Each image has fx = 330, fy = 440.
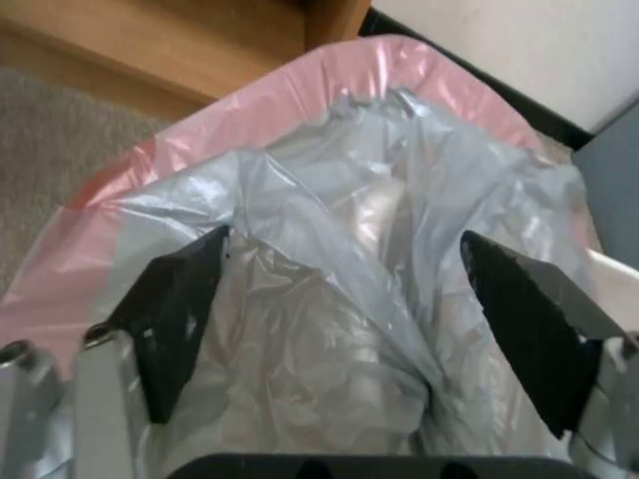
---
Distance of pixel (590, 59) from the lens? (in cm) About 70 centimeters from the camera.
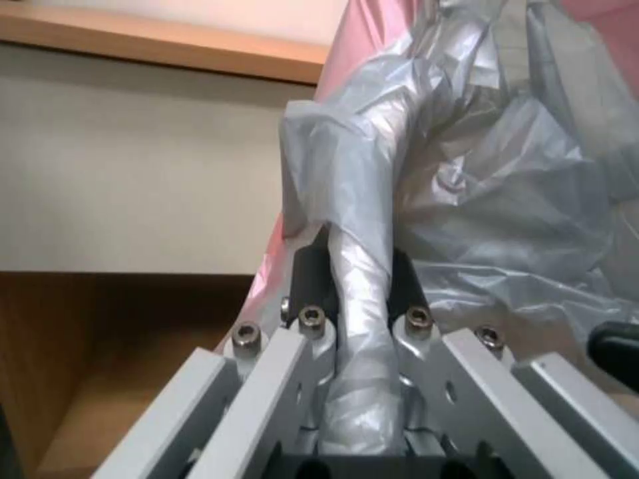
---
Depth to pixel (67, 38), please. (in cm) Its depth is about 20 centimeters.
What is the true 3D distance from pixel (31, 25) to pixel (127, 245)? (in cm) Looks like 12 centimeters.
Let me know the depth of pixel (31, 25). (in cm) Pixel (31, 25) sits about 19 centimeters away.
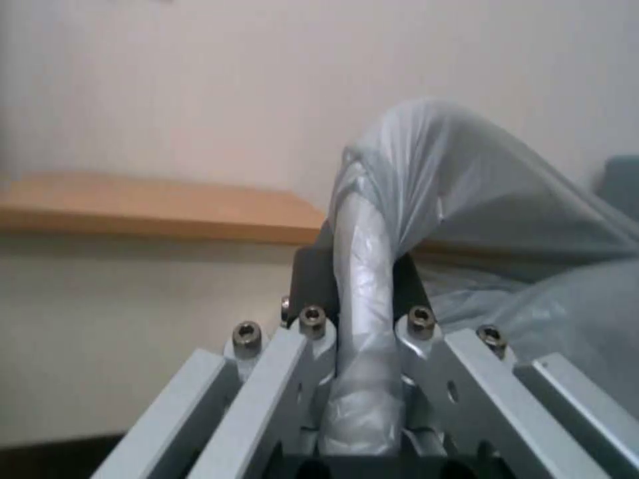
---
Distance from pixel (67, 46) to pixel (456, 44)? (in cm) Just about 73 centimeters.
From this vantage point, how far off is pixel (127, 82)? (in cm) Looks like 56 centimeters.
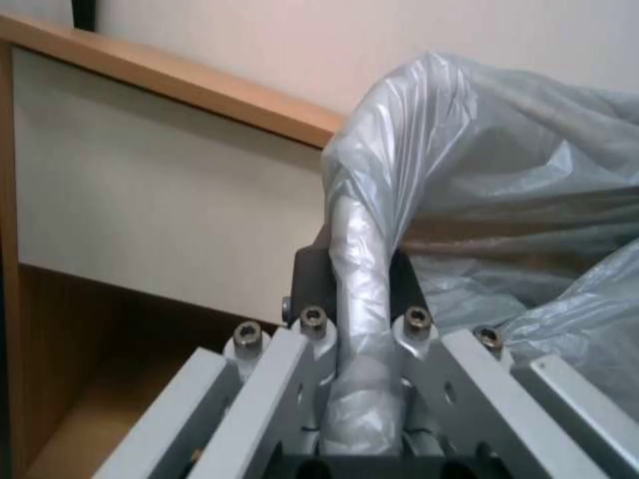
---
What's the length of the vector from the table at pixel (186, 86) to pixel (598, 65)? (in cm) Approximately 75 centimeters.
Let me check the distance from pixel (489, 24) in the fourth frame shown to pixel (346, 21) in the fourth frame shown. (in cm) They're about 26 centimeters apart.
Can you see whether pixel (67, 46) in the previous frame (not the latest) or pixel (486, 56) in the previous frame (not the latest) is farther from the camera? My answer is pixel (486, 56) in the previous frame (not the latest).
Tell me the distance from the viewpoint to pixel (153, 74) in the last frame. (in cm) Around 22 centimeters.
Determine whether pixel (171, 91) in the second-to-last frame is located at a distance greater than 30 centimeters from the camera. Yes.
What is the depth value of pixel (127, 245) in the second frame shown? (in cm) About 26 centimeters from the camera.
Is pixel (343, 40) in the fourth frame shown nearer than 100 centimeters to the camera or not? Yes.
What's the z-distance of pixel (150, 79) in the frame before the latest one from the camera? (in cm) I'd say 57 centimeters.
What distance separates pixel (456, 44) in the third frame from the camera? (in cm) 69 centimeters from the camera.
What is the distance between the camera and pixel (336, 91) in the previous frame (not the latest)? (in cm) Depth: 64 centimeters.
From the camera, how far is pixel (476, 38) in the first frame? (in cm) Close to 67 centimeters.
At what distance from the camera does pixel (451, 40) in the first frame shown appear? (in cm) It's 67 centimeters away.
